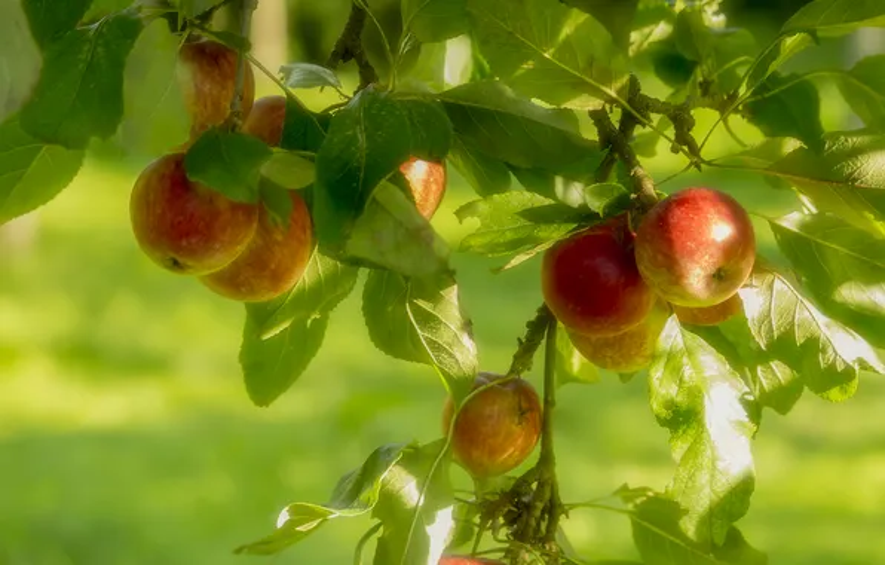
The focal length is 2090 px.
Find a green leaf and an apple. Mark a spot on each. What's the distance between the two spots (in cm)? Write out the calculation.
Green leaf: at (703, 431), depth ≈ 114.5 cm
Apple: at (187, 220), depth ≈ 107.3 cm
Offset across the image ≈ 29.6 cm
Depth offset = 114.5 - 107.3 = 7.2 cm
Straight-line distance = √(offset across the image² + depth offset²) = √(29.6² + 7.2²) = 30.5 cm
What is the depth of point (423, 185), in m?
1.129
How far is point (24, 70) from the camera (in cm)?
109.8
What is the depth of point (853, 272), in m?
1.149
